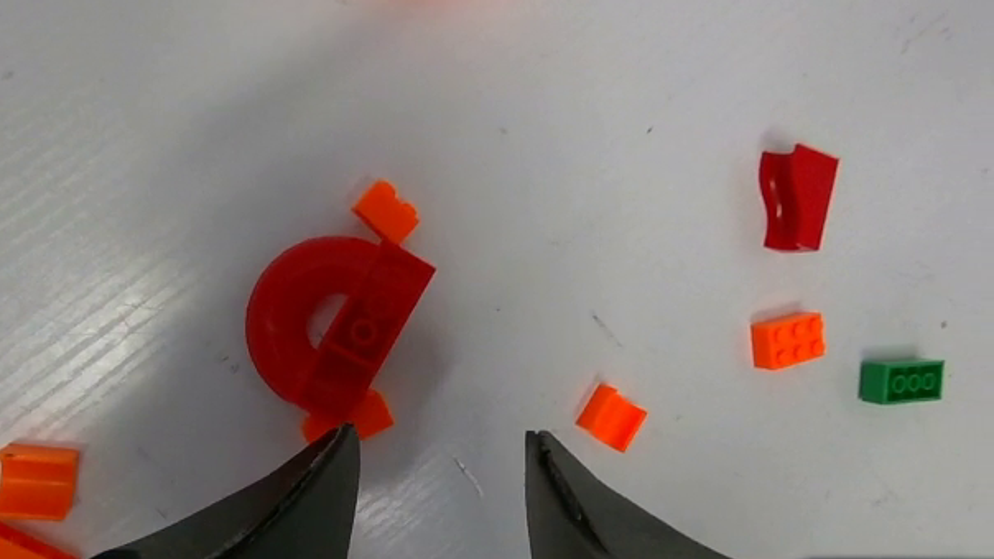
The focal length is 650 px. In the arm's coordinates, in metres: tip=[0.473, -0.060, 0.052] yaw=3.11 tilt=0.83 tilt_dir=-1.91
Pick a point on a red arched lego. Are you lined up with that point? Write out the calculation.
Red arched lego: pixel (326, 378)
Where the gripper would land if lowered vertically: (401, 412)
Gap right in the image ≈ -0.023 m
Gap up in the image ≈ 0.012 m
Image right, in the arm's axes = (cos(yaw), sin(yaw)) = (cos(3.11), sin(3.11)) = (-1.000, 0.032)
Image up, in the arm's axes = (-sin(yaw), cos(yaw)) = (-0.032, -1.000)
Move = gap right × image right + gap up × image up = -0.023 × (-1.000, 0.032) + 0.012 × (-0.032, -1.000) = (0.023, -0.013) m
Target = tip + move = (0.473, -0.060) + (0.023, -0.013) = (0.496, -0.073) m
Distance to move = √(0.023² + (-0.013)²) = 0.026 m
Lined up (within 0.02 m)? 0.026 ≥ 0.02, so no
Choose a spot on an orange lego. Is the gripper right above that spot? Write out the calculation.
Orange lego: pixel (787, 341)
Where the gripper would land if lowered vertically: (401, 412)
Gap right in the image ≈ 0.136 m
Gap up in the image ≈ 0.020 m
Image right, in the arm's axes = (cos(yaw), sin(yaw)) = (cos(3.11), sin(3.11)) = (-1.000, 0.032)
Image up, in the arm's axes = (-sin(yaw), cos(yaw)) = (-0.032, -1.000)
Move = gap right × image right + gap up × image up = 0.136 × (-1.000, 0.032) + 0.020 × (-0.032, -1.000) = (-0.137, -0.016) m
Target = tip + move = (0.473, -0.060) + (-0.137, -0.016) = (0.336, -0.076) m
Distance to move = √((-0.137)² + (-0.016)²) = 0.138 m
Lined up (within 0.02 m)? 0.138 ≥ 0.02, so no
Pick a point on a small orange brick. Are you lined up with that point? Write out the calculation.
Small orange brick: pixel (392, 217)
Where the gripper would land if lowered vertically: (401, 412)
Gap right in the image ≈ -0.004 m
Gap up in the image ≈ 0.055 m
Image right, in the arm's axes = (cos(yaw), sin(yaw)) = (cos(3.11), sin(3.11)) = (-1.000, 0.032)
Image up, in the arm's axes = (-sin(yaw), cos(yaw)) = (-0.032, -1.000)
Move = gap right × image right + gap up × image up = -0.004 × (-1.000, 0.032) + 0.055 × (-0.032, -1.000) = (0.002, -0.055) m
Target = tip + move = (0.473, -0.060) + (0.002, -0.055) = (0.475, -0.115) m
Distance to move = √(0.002² + (-0.055)²) = 0.055 m
Lined up (within 0.02 m)? 0.055 ≥ 0.02, so no
